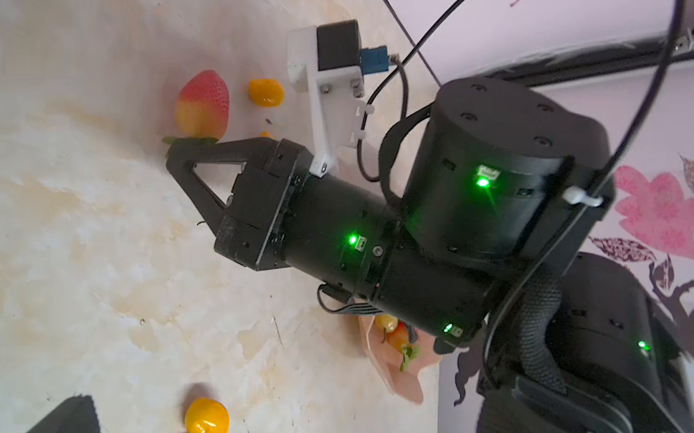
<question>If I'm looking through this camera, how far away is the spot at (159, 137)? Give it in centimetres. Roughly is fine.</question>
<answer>27 centimetres</answer>
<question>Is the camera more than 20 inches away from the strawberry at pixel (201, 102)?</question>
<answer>no</answer>
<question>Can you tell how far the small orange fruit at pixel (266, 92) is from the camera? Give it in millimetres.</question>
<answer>357 millimetres</answer>
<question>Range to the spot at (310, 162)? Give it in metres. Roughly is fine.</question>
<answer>0.23 metres</answer>
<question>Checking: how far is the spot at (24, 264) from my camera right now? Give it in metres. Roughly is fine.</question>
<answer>0.20 metres</answer>
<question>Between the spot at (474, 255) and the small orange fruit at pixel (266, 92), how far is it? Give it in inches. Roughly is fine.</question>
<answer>10 inches</answer>
